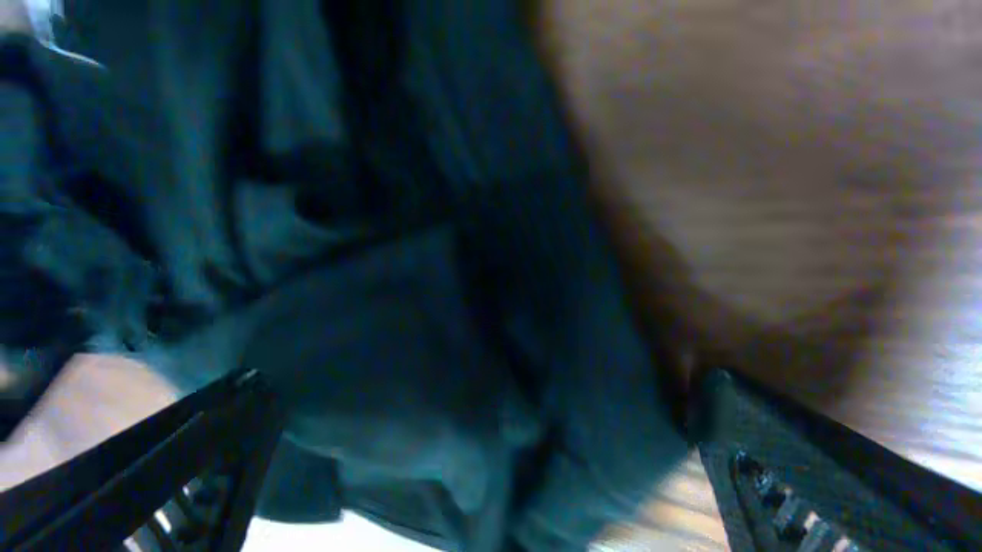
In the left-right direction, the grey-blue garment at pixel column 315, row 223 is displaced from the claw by 4 centimeters to the left.
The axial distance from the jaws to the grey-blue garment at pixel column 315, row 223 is 4 centimeters.
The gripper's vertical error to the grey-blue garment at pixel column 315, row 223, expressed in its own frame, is 3 centimeters up.
